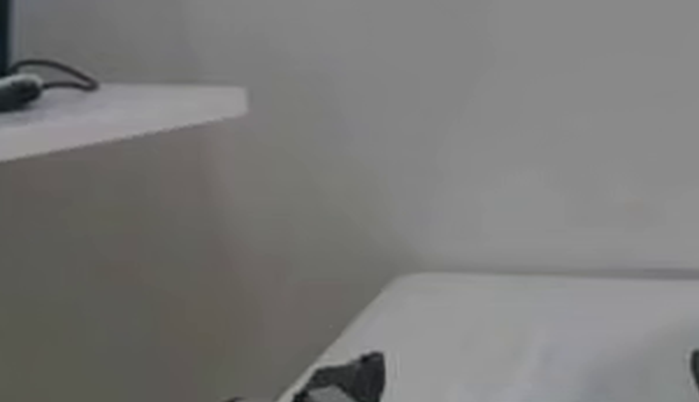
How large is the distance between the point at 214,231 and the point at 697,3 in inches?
22.12

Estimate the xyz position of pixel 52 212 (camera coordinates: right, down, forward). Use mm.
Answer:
(-341, 13, 981)

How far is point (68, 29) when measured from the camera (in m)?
0.907

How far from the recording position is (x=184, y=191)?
0.899 meters

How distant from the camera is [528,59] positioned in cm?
70.4

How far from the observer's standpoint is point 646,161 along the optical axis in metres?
0.679

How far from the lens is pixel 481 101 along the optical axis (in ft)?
2.403

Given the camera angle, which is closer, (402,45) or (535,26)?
(535,26)

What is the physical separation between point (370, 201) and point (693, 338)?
0.360 m

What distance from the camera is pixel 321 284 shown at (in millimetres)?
856

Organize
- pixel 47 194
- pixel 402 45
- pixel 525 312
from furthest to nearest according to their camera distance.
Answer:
1. pixel 47 194
2. pixel 402 45
3. pixel 525 312

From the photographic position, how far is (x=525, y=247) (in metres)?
0.748

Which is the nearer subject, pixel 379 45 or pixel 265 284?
pixel 379 45

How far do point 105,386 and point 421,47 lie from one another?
59.1 cm

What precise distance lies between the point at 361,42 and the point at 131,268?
1.300 feet

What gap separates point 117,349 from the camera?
996mm

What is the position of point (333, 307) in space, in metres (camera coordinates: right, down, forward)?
(-0.014, 0.116, 0.857)

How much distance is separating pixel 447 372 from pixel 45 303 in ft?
2.065

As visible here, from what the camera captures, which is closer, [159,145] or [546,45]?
[546,45]

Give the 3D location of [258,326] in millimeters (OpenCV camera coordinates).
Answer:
(-97, 141, 903)

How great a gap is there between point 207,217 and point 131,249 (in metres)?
0.115

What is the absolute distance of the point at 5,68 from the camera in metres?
0.662

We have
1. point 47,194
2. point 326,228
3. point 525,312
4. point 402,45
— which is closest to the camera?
point 525,312
